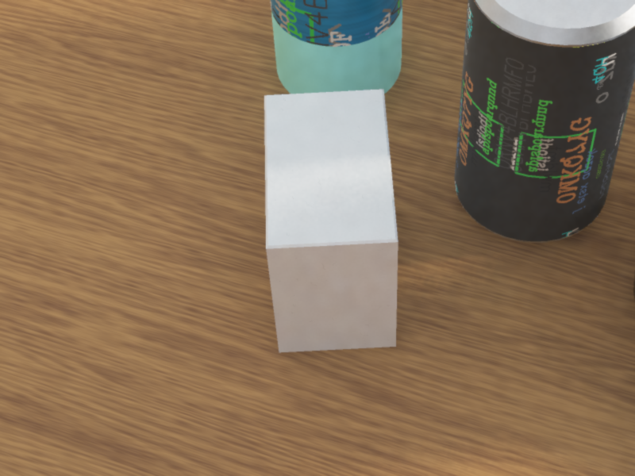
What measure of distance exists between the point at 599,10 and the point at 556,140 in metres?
0.06

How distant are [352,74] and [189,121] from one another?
0.261ft

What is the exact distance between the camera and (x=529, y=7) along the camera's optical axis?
42.6 centimetres

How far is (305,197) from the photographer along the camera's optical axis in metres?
0.44

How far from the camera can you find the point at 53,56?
1.954ft

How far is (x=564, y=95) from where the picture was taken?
44.0cm

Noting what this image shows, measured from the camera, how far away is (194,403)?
47.5cm

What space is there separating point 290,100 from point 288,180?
0.04 meters

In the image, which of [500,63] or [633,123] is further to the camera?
[633,123]

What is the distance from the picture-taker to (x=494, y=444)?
1.507 feet

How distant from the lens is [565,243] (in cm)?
51.5

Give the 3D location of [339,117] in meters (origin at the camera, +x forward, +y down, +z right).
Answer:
(0.467, -0.046, 0.008)

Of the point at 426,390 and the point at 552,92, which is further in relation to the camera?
the point at 426,390

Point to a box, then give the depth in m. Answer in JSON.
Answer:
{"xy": [330, 220], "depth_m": 0.437}

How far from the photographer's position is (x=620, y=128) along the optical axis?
47.7 centimetres

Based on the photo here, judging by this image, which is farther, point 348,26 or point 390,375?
point 348,26

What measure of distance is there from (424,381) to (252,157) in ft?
0.45

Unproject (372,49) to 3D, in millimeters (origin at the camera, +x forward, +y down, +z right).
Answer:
(543, -84, 25)
